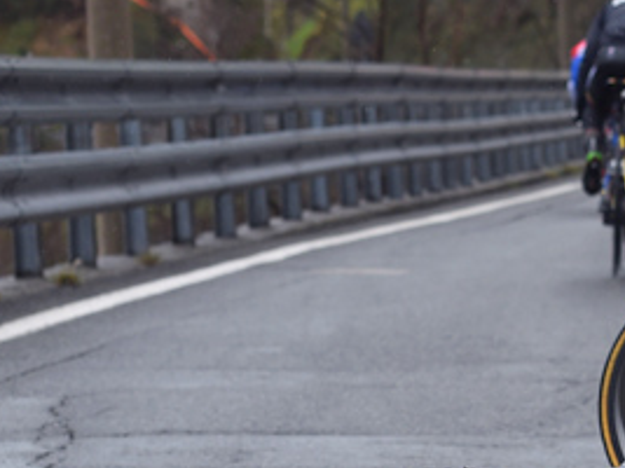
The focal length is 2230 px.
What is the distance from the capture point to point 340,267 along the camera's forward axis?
13258 mm

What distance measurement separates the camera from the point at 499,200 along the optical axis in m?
21.3

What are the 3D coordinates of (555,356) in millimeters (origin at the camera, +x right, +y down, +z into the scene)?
(1044, 528, 9546)

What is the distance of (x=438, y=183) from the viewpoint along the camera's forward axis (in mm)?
21897

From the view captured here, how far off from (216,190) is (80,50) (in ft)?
192

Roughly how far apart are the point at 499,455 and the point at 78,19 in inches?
2636

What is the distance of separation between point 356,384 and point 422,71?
39.2 ft

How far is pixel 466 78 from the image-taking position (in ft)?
75.6

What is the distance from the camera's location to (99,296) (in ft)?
38.5

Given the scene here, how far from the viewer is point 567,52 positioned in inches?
1395

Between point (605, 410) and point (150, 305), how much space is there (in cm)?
529

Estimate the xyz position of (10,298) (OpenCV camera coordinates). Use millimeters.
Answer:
(-1541, 331, 11612)

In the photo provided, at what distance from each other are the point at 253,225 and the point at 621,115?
11.8ft

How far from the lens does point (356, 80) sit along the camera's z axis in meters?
18.6

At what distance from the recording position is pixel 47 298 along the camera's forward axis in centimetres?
1171

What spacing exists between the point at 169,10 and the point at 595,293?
5152cm

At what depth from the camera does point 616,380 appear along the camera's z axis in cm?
624

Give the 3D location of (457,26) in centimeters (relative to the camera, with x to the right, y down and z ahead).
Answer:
(344, -492, 5303)
